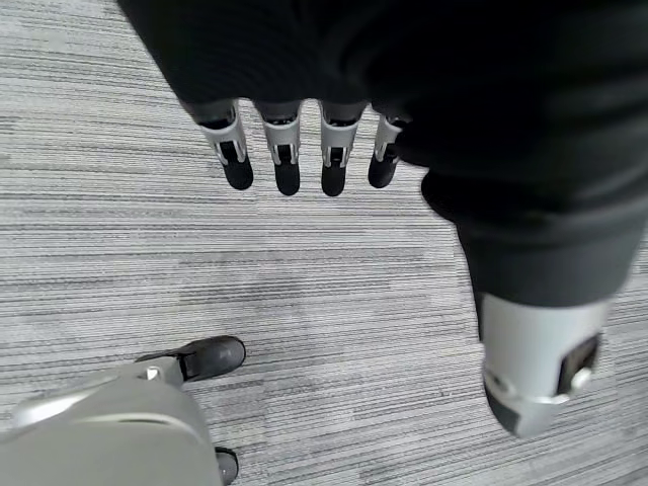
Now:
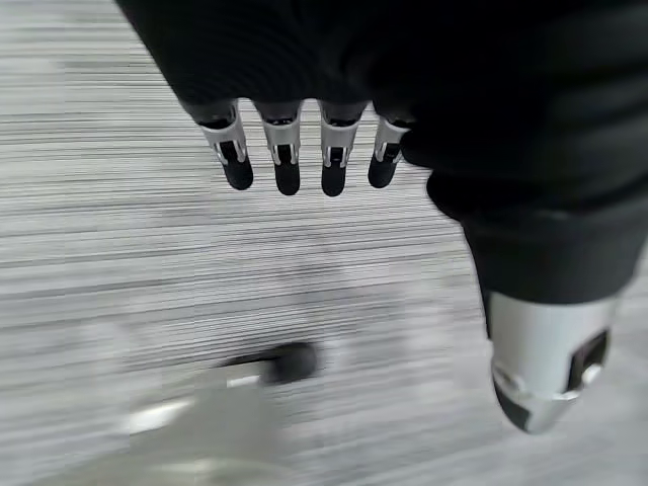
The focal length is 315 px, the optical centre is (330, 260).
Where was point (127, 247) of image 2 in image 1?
[190, 191]
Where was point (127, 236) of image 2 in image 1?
[190, 181]
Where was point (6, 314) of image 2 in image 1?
[77, 242]
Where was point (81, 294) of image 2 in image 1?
[148, 229]
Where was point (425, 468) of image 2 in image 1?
[445, 410]
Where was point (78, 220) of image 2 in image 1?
[147, 163]
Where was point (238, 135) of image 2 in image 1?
on the gripper
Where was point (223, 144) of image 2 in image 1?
on the gripper
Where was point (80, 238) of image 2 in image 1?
[148, 179]
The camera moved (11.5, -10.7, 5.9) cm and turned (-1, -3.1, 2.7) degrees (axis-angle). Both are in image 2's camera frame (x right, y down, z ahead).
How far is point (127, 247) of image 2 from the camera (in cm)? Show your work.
Match in image 1: (190, 191)
Lens distortion: small
Corrected for the turn = (190, 191) rotated by (1, 3.1, -2.7) degrees = (206, 193)
Shift in x = 206 − 127 = 79 px
Pixels from centre = 206 − 330 = -124 px
Depth = (focal length × move right − pixels from centre × move ahead) ÷ shift = (315 × 11.5 − (-124) × 5.9) ÷ 79 = (3622.5 − (-731.6)) ÷ 79 = 4354.1 ÷ 79 = 55.1 cm
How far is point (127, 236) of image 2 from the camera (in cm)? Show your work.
Match in image 1: (190, 181)
Lens distortion: small
Corrected for the turn = (190, 181) rotated by (1, 3.1, -2.7) degrees = (206, 183)
Shift in x = 206 − 127 = 79 px
Pixels from centre = 206 − 330 = -124 px
Depth = (focal length × move right − pixels from centre × move ahead) ÷ shift = (315 × 11.5 − (-124) × 5.9) ÷ 79 = (3622.5 − (-731.6)) ÷ 79 = 4354.1 ÷ 79 = 55.1 cm
